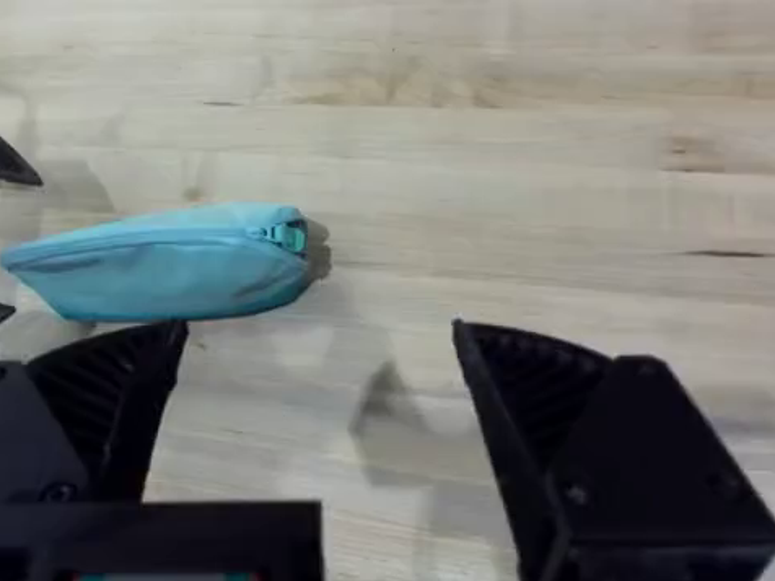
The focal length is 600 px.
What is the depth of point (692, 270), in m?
0.410
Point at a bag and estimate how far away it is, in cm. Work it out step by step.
Pixel: (201, 262)
Opposite edges: (24, 283), (304, 252)
Span in pixels = √((304 - 24)² + (283 - 252)²) = 282 px
Real span ≈ 21.0 cm
Distance from the camera = focal length × real span / span in pixels = 600 × 21.0 / 282 = 44.7 cm
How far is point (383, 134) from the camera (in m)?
0.482
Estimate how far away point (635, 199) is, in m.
0.428
